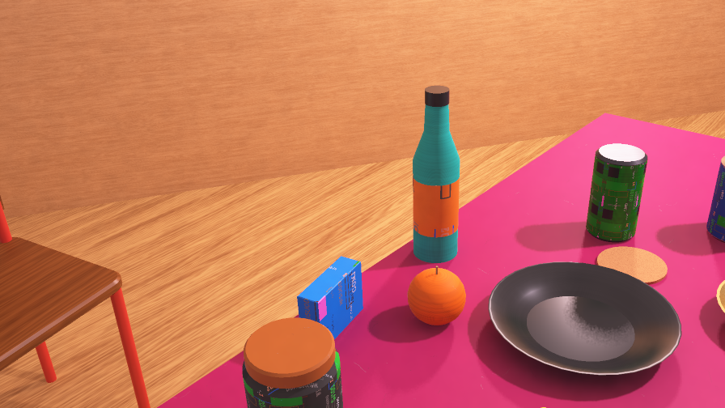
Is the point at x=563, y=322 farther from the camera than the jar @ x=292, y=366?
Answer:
Yep.
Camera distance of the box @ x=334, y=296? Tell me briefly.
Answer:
The camera sees the box @ x=334, y=296 at a depth of 77.3cm.
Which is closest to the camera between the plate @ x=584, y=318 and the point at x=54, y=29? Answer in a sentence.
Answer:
Checking the plate @ x=584, y=318 against the point at x=54, y=29, the one with less depth is the plate @ x=584, y=318.
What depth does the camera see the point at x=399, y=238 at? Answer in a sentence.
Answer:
The camera's distance to the point at x=399, y=238 comes out to 258.4cm.
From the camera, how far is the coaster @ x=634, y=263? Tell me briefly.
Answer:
The distance between the lens and the coaster @ x=634, y=263 is 90.1cm.
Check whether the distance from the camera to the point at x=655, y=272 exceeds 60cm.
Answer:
Yep.
